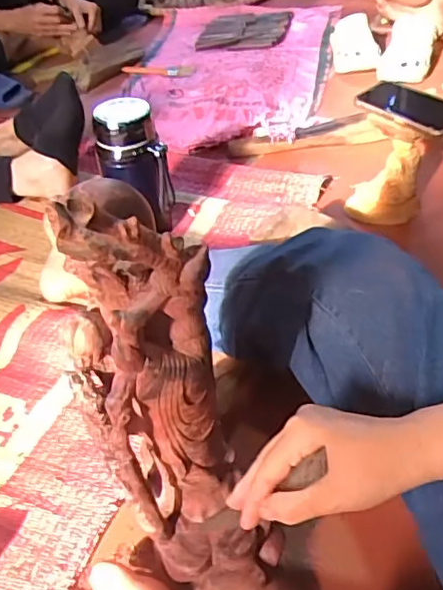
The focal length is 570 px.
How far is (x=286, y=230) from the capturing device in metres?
0.743

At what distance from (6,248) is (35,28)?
708mm

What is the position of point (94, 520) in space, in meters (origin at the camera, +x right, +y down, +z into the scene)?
(-0.130, 0.230, 0.577)

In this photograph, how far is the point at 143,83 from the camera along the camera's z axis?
4.200 ft

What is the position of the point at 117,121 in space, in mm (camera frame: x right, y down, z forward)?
(-142, -237, 758)

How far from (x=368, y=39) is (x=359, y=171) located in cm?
35.4

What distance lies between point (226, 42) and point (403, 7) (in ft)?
1.368

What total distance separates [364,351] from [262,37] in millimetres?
1184

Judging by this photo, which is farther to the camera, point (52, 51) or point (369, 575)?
point (52, 51)

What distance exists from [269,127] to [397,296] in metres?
0.640

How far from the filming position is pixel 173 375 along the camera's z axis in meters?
0.351

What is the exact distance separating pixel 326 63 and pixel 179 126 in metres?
0.428

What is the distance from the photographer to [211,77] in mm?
1278

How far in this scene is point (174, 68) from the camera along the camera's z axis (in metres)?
1.343

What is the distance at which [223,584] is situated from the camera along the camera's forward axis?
0.471 m

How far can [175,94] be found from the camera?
4.068 feet

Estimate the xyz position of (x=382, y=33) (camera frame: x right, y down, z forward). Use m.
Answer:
(0.407, -0.664, 1.441)

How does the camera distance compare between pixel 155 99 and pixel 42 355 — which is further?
pixel 155 99

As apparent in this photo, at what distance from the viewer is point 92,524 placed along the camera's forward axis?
1.884ft

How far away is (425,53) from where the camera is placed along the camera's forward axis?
49.98 inches

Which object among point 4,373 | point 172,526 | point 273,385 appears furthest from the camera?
point 4,373

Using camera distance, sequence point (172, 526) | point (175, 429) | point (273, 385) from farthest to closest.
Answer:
point (273, 385) → point (172, 526) → point (175, 429)

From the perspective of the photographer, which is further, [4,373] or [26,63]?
[26,63]
